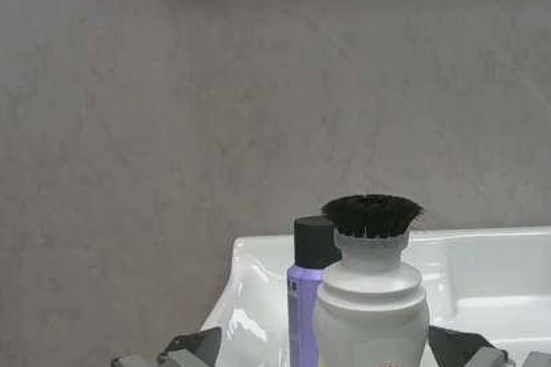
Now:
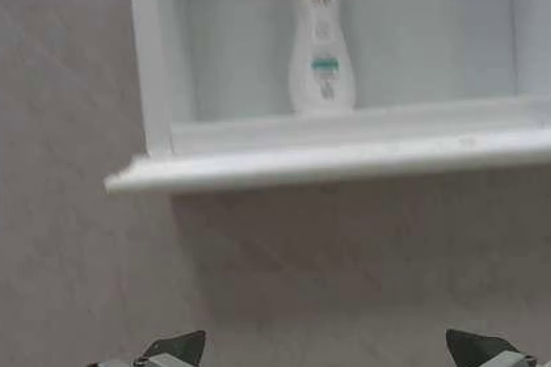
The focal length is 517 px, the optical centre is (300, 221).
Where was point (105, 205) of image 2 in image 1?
out of view
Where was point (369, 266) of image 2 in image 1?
out of view
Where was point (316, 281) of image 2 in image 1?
out of view
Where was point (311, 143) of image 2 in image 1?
out of view
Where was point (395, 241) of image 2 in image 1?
out of view
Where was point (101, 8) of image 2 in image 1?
out of view
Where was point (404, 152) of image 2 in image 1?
out of view
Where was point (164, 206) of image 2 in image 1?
out of view
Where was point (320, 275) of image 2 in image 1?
out of view
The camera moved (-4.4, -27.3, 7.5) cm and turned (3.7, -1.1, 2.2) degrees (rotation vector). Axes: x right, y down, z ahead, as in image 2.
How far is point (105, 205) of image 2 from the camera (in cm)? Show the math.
Match in image 1: out of view, so can't triangulate
Depth ~ 44.8 cm
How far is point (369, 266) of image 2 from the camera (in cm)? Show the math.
Match in image 1: out of view, so can't triangulate
Depth ~ 44.5 cm
